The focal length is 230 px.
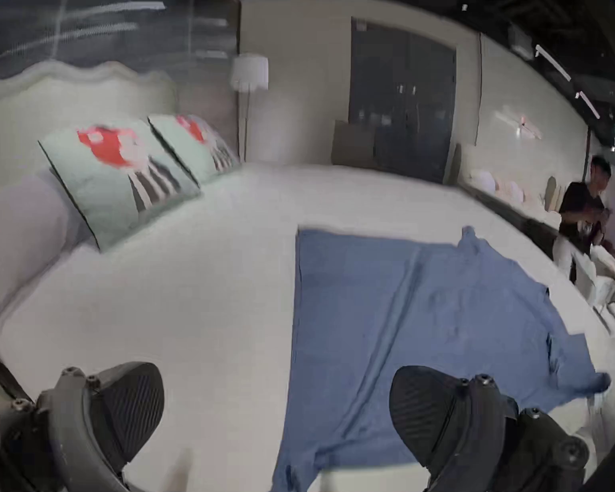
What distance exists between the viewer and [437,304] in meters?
0.327

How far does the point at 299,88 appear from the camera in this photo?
92.80 inches

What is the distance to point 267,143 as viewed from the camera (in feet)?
8.770

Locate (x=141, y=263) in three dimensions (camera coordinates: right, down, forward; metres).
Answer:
(-0.308, 0.030, 0.345)

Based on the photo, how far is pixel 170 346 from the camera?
0.707 ft

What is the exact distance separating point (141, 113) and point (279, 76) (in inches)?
80.83

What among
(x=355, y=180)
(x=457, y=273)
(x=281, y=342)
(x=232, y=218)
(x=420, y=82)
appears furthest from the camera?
(x=420, y=82)

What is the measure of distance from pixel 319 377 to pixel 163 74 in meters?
1.706

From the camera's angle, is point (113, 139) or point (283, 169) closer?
point (113, 139)

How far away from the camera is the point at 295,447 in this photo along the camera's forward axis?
14.4 cm

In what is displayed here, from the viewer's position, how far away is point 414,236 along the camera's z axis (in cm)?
55.2

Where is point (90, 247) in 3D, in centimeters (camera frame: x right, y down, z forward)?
(-50.9, -0.7, 36.9)

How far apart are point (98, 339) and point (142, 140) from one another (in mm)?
607

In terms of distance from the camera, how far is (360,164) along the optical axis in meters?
1.945

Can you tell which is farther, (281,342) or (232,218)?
(232,218)

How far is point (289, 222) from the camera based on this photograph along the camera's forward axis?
1.796 feet

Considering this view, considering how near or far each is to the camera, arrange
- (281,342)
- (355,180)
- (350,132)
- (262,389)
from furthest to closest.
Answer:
(350,132), (355,180), (281,342), (262,389)

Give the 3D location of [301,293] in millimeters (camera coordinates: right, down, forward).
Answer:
(-9, 69, 330)

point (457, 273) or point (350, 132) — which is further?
point (350, 132)

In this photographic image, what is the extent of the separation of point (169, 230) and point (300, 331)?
0.406 metres

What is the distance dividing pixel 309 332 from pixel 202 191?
2.287 feet

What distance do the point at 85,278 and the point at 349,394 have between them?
0.476 metres

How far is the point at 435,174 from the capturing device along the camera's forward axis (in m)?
2.800
